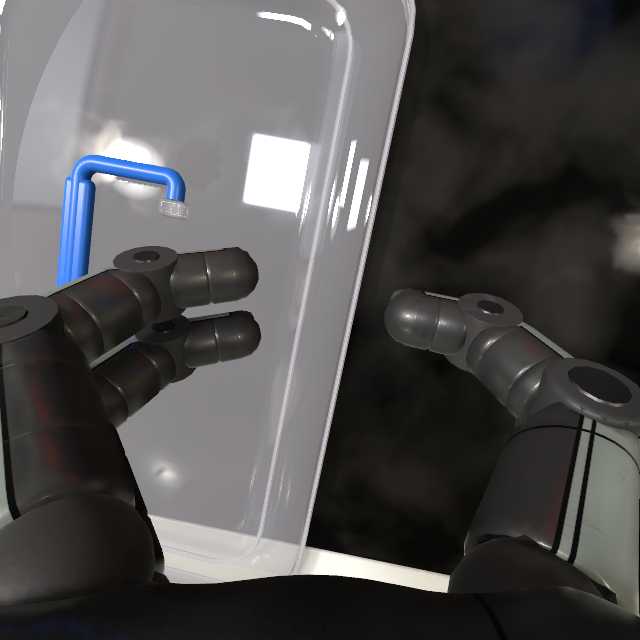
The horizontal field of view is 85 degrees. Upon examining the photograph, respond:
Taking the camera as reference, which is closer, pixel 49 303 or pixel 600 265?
pixel 49 303

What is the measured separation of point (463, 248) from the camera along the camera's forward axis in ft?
0.55

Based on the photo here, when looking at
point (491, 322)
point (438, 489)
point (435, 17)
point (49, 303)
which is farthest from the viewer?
point (438, 489)

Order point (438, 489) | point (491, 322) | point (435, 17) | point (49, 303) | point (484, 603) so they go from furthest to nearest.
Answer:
point (438, 489) > point (435, 17) > point (491, 322) > point (49, 303) > point (484, 603)

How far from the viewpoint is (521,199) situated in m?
0.16

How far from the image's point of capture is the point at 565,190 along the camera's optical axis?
16.0 centimetres

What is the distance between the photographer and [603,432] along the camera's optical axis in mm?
65

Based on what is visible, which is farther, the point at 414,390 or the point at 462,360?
the point at 414,390

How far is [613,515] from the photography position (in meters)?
0.05

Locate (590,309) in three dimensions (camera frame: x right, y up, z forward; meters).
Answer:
(0.129, 0.005, 0.166)

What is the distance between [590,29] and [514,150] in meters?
0.06

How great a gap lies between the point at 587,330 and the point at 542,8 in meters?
0.14

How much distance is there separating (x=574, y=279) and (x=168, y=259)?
0.18 meters

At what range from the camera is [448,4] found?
0.15m

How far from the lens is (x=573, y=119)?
0.511ft

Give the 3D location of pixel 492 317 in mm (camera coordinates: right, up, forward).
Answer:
(49, 1, 99)

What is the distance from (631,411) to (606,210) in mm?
132

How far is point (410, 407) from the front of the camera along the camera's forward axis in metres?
0.18

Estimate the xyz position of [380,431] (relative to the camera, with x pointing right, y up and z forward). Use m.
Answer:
(0.032, -0.059, 0.184)

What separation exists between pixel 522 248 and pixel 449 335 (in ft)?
0.31

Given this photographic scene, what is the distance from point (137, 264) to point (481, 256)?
0.15 m

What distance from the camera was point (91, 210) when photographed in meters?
0.17

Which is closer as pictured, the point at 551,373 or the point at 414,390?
the point at 551,373
